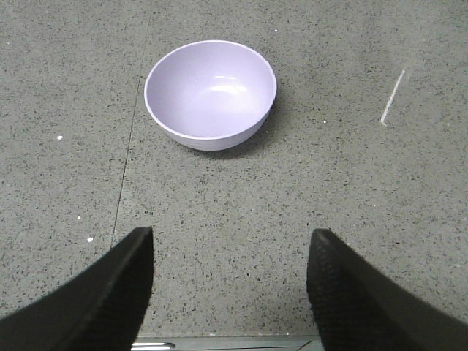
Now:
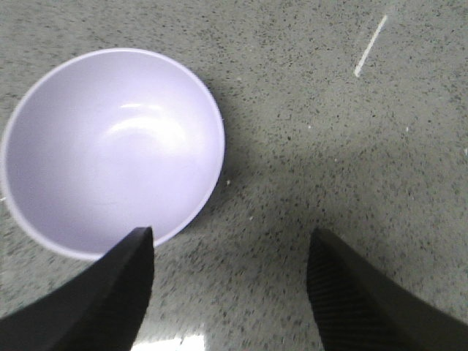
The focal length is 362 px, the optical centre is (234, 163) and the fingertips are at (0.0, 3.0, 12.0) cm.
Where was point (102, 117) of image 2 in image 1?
[203, 81]
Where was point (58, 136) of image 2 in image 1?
[176, 86]
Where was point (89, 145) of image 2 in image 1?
[191, 96]
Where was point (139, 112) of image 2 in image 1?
[226, 82]
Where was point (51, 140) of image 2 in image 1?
[171, 87]
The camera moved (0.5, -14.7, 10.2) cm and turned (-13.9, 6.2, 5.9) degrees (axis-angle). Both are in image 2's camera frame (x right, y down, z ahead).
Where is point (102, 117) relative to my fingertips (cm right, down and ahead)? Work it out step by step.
In image 1: (203, 81)
Lens distortion: small
Without the rotation = (203, 81) rotated by (13.9, -6.2, -5.9) degrees = (144, -15)
Disparity in y = -15 − 117 = -132 px
Pixels from centre = -15 − 163 = -178 px
Depth = (focal length × move down − pixels from centre × move ahead) / disparity = (362 × (-14.7) − (-178) × 10.2) / (-132) = (-5321.4 − (-1815.6)) / (-132) = -3505.8 / (-132) = 26.6 cm
Right of the camera = (x − centre x) × depth / focal length = (102 − 234) × 26.6 / 362 = -9.7 cm
Down from the camera = (y − centre y) × depth / focal length = (117 − 163) × 26.6 / 362 = -3.4 cm
From the fingertips = (right, down, depth) − fingertips = (-9.7, -3.4, 26.6) − (0.0, 3.0, 12.0) = (-9.7, -6.4, 14.6) cm
Is that point where the fingertips would close? no
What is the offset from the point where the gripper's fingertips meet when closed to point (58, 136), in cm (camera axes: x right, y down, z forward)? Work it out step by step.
In image 1: (176, 86)
Lens distortion: small
Without the rotation = (176, 86) rotated by (13.9, -6.2, -5.9) degrees = (114, -7)
Disparity in y = -7 − 136 = -143 px
Pixels from centre = -7 − 163 = -170 px
Depth = (focal length × move down − pixels from centre × move ahead) / disparity = (362 × (-14.7) − (-170) × 10.2) / (-143) = (-5321.4 − (-1734)) / (-143) = -3587.4 / (-143) = 25.1 cm
Right of the camera ≈ -12.0 cm
Down from the camera ≈ -1.9 cm
From the fingertips = (right, down, depth) − fingertips = (-12.0, -1.9, 25.1) − (0.0, 3.0, 12.0) = (-12.0, -4.9, 13.1) cm
Is that point where the fingertips would close? no
